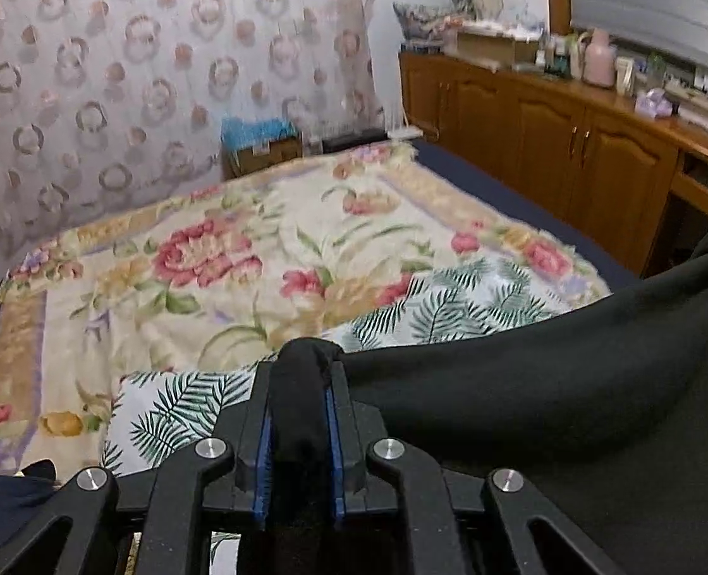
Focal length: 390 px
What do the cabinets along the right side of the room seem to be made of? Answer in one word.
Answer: Wood
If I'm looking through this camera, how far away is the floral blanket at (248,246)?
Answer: 0.89 m
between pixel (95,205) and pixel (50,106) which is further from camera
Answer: pixel (95,205)
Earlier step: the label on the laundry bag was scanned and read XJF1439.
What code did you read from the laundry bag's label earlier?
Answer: The laundry bag's label read XJF1439.
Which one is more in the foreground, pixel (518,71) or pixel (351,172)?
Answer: pixel (351,172)
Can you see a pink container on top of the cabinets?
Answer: Yes, there is one.
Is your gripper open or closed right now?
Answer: Closed on black fabric.
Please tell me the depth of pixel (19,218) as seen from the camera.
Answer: 1.31 m
